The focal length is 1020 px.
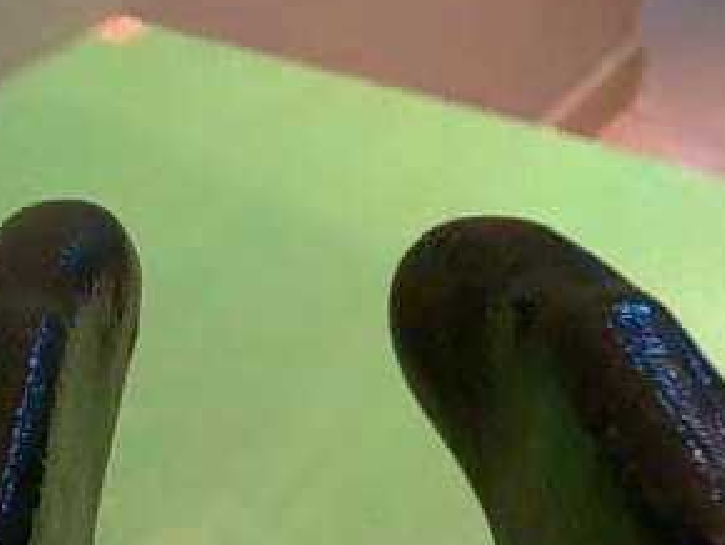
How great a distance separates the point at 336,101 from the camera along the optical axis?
0.519 meters

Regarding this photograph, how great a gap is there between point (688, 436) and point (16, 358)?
44mm

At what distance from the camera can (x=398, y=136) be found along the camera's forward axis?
0.489m

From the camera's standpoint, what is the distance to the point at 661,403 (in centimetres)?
7.2

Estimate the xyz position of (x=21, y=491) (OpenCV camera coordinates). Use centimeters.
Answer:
(-2.0, 1.3, 5.9)

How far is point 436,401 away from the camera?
3.97 inches

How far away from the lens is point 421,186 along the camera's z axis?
45.7 cm

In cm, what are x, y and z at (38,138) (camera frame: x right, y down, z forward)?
(-16.6, -6.8, 49.9)

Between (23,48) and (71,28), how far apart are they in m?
0.036

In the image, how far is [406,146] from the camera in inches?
19.02

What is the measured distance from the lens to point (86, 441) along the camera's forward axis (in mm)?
78

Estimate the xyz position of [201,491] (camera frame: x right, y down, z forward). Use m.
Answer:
(-0.052, 0.070, 0.326)

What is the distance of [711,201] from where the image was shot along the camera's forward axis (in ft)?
1.455

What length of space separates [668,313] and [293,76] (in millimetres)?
474

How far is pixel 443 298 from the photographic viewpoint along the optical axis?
0.095 m
